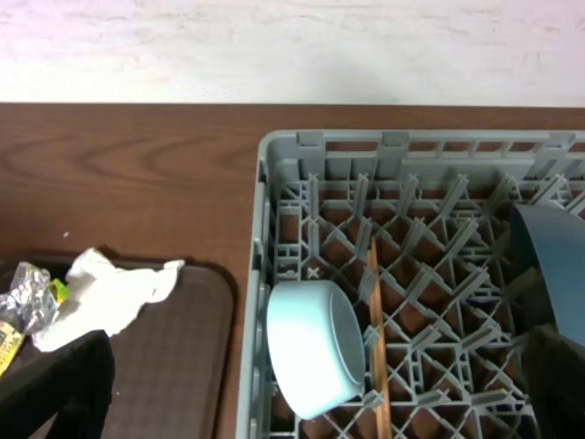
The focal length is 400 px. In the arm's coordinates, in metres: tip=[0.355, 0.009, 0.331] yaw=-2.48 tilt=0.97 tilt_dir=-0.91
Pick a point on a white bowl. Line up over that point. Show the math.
White bowl: at (316, 340)
Going straight down, the gripper lands at: (323, 429)
Gap right in the image ≈ -0.006 m
Gap up in the image ≈ 0.056 m
Image right, in the arm's axes = (cos(yaw), sin(yaw)) = (cos(-2.48), sin(-2.48)) = (-0.789, -0.614)
Image up, in the arm's axes = (-sin(yaw), cos(yaw)) = (0.614, -0.789)
Move = gap right × image right + gap up × image up = -0.006 × (-0.789, -0.614) + 0.056 × (0.614, -0.789) = (0.039, -0.041) m
Target = tip + move = (0.355, 0.009) + (0.039, -0.041) = (0.394, -0.032) m
Distance to move = √(0.039² + (-0.041)²) = 0.057 m
Lined up to begin with (within 0.02 m)? 0.057 ≥ 0.02, so no
